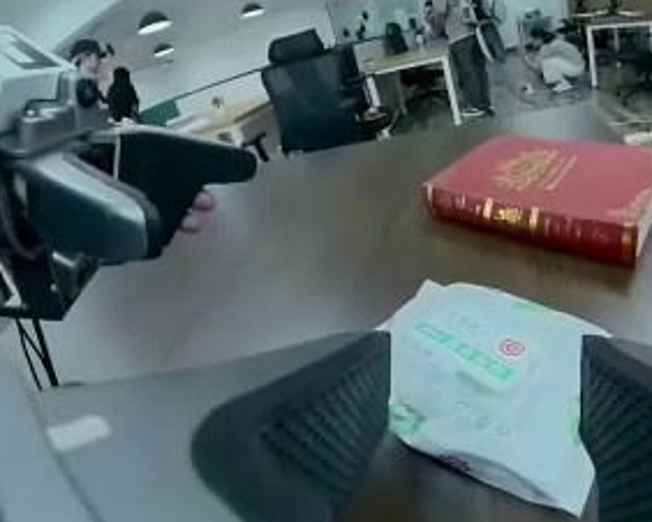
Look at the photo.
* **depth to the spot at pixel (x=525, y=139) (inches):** 17
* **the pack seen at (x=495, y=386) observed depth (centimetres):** 20
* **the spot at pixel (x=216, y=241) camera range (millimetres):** 688
